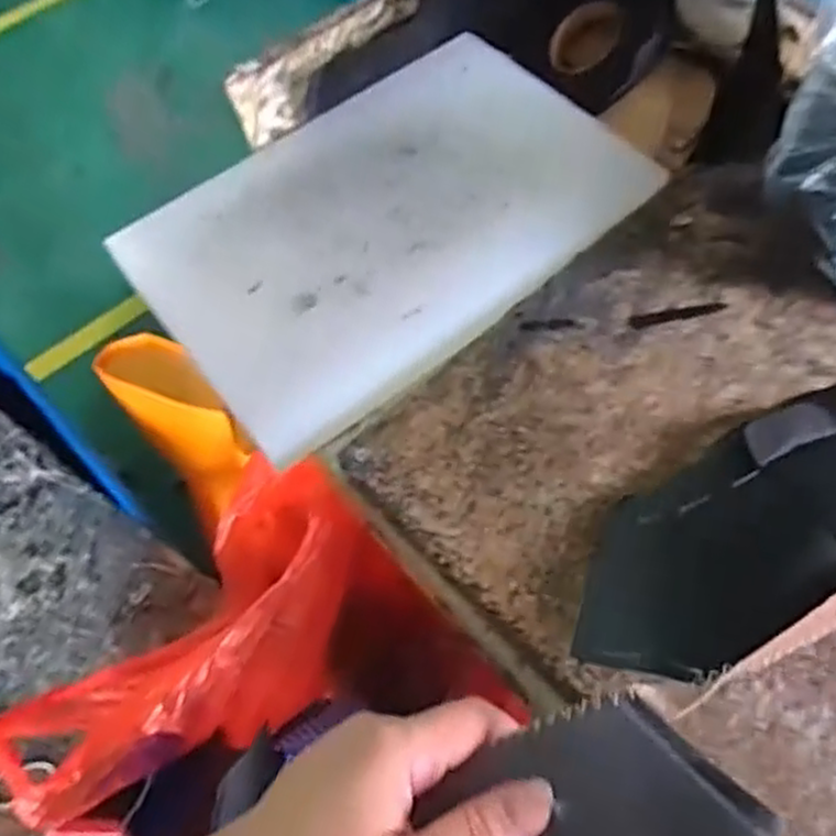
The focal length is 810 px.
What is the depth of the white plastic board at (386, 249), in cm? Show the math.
Edge pixels: (207, 381), (600, 121)
Real span ≈ 29.1 cm
Span in the image = √((600 - 207)² + (381 - 121)²) = 471 px
Distance = focal length × real span / span in the image = 810 × 29.1 / 471 = 50.0 cm
